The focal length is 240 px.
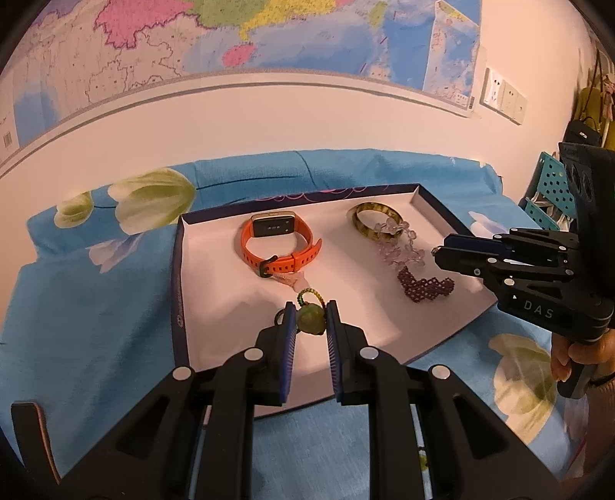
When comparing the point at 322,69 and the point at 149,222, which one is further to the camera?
the point at 149,222

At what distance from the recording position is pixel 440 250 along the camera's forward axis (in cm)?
16.2

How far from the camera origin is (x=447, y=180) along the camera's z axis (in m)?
0.387

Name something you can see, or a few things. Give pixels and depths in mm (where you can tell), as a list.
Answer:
- dark red beaded bracelet [426,286]
- tiny pink charm [293,282]: 193 mm

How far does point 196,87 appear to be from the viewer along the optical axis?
0.200m

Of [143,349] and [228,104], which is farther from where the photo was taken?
[228,104]

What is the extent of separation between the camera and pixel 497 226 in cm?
30.3

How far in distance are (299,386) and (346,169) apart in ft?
0.907

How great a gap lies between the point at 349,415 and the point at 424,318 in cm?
10.4

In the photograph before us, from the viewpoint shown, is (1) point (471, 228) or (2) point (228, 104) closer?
(2) point (228, 104)

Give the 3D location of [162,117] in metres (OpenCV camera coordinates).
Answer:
(-0.172, -0.154, 0.208)

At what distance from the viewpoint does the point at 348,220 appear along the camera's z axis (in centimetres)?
26.0

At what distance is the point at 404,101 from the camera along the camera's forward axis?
0.292 metres

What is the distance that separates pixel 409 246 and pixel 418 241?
2.3 cm

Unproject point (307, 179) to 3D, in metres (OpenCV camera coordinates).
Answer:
(-0.002, -0.090, 0.302)

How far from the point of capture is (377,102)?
28.4 centimetres

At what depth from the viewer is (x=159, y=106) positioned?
0.197 metres

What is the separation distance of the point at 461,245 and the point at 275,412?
0.181m
